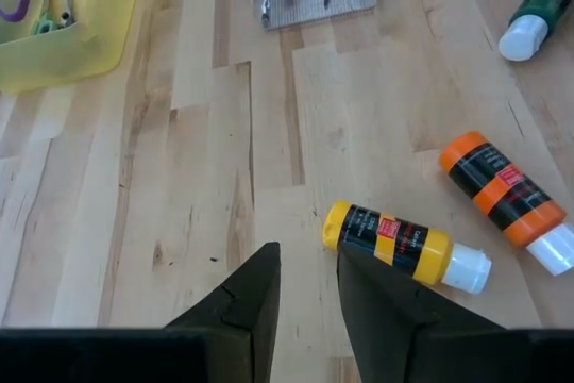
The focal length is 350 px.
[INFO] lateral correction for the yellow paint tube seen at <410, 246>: right
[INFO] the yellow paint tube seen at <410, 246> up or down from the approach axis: down
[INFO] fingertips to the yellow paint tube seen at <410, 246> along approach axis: 3.4 inches
